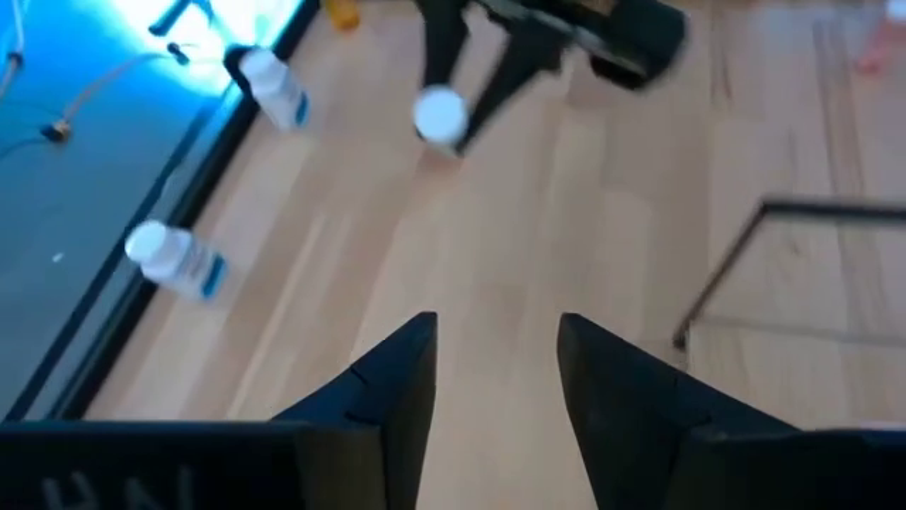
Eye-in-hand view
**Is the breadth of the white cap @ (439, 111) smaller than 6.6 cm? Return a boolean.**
true

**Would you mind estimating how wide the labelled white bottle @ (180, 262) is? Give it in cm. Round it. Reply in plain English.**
Roughly 5 cm.

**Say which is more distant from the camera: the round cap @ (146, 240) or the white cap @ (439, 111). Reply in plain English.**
The round cap is the more distant one.

